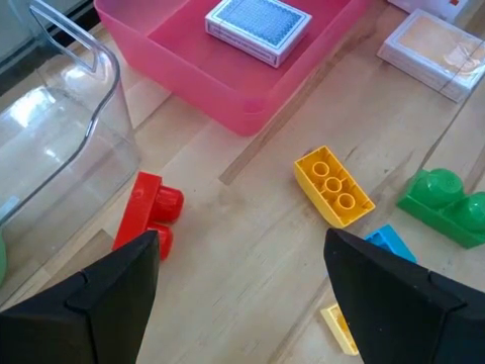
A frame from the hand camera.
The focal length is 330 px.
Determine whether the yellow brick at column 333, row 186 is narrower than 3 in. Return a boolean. true
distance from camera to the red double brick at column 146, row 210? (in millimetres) Its depth is about 243 mm.
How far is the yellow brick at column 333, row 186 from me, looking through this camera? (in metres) Maybe 0.262 m.
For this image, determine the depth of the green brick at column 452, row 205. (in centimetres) I'd say 24.5 cm.
